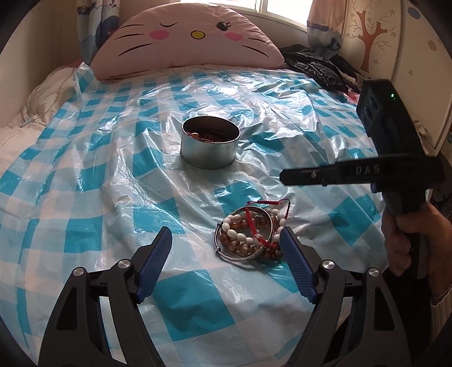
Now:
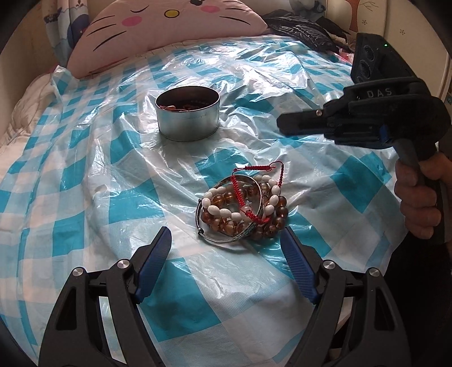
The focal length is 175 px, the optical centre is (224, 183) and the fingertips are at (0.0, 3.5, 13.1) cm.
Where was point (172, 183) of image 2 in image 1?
[193, 205]
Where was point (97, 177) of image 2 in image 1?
[119, 186]
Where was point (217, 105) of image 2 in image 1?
[237, 140]
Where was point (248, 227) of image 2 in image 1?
[260, 250]
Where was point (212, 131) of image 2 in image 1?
[229, 162]
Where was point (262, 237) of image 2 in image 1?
[268, 259]
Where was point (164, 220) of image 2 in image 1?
[185, 236]
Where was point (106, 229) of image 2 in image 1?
[131, 237]
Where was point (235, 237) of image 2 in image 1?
[249, 257]
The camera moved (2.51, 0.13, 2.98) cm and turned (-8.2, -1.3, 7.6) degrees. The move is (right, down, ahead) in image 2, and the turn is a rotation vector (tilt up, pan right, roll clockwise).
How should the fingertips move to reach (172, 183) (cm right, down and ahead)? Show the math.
In image 1: (193, 205)
Lens distortion: small
Without the rotation = (193, 205) rotated by (8.2, 1.3, -7.6) degrees = (199, 183)
Shift in x = 199 − 172 = 27 px
Pixels from centre = 199 − 224 = -25 px
Depth = (focal length × move right − pixels from centre × move ahead) ÷ shift = (175 × 2.51 − (-25) × 2.98) ÷ 27 = (439.25 − (-74.5)) ÷ 27 = 513.75 ÷ 27 = 19.0 cm
Right of the camera ≈ -5.8 cm
Down from the camera ≈ -0.1 cm
From the fingertips = (right, down, depth) − fingertips = (-5.8, -0.1, 19.0) − (0.0, 3.5, 13.1) = (-5.8, -3.6, 5.9) cm
Between the fingers? no
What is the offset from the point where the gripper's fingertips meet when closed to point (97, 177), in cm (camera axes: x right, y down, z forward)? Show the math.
In image 1: (119, 186)
Lens distortion: too large to triangulate
Depth ≈ 18.2 cm
Right of the camera ≈ -16.6 cm
Down from the camera ≈ -0.9 cm
From the fingertips = (right, down, depth) − fingertips = (-16.6, -0.9, 18.2) − (0.0, 3.5, 13.1) = (-16.6, -4.4, 5.1) cm
Between the fingers? no
